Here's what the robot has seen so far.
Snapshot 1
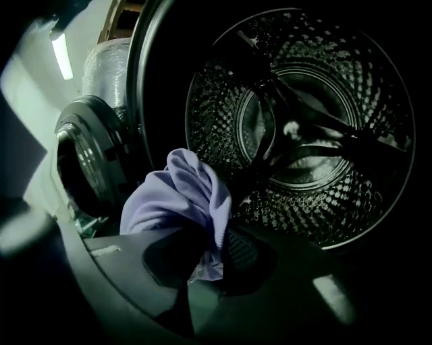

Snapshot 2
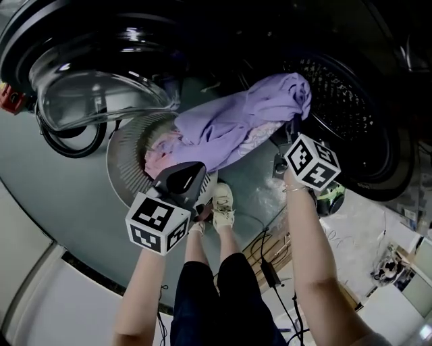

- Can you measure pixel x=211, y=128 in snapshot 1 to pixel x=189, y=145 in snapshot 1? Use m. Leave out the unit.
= 0.200
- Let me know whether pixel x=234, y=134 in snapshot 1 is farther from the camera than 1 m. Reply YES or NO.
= NO.
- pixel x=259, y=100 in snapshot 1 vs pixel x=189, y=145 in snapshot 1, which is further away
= pixel x=259, y=100 in snapshot 1
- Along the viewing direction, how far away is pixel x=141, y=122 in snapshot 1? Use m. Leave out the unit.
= 0.135
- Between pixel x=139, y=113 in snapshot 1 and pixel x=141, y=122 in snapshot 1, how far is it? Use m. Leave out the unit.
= 0.016
